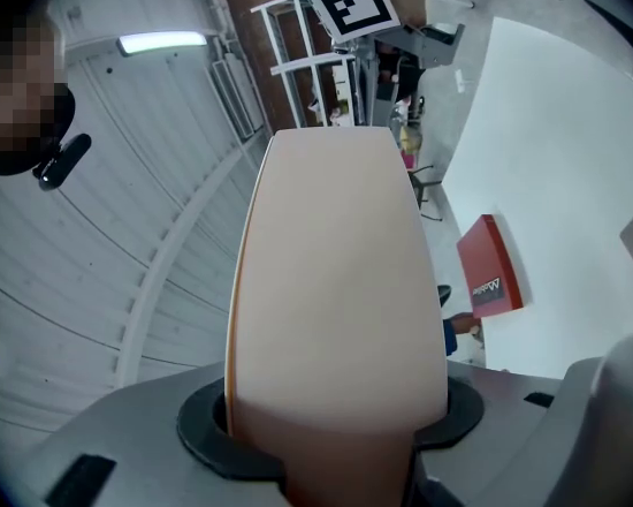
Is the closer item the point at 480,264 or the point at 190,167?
the point at 480,264

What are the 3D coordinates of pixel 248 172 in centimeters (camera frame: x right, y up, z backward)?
(-127.7, 151.3, -303.8)

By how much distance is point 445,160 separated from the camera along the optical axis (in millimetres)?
1712

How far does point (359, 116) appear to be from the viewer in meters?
2.335

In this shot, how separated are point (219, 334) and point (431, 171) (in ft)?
12.139

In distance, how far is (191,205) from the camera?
1.750 m

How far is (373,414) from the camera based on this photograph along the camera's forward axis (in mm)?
61

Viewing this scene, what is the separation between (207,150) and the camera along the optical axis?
206.7cm

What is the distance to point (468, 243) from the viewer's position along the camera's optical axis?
427 mm

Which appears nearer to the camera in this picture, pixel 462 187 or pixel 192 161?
pixel 462 187

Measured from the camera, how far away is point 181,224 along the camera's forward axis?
62.03 inches

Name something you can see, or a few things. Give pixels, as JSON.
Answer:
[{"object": "board", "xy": [332, 320]}]

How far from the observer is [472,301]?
16.04 inches

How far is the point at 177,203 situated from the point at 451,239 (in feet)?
10.664

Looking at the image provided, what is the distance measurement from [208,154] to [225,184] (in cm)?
49.3

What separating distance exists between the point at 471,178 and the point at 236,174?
3124 millimetres

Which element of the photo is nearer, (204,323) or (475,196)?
(475,196)

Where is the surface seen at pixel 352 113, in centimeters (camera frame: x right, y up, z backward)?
(53.8, 226.3, -238.3)
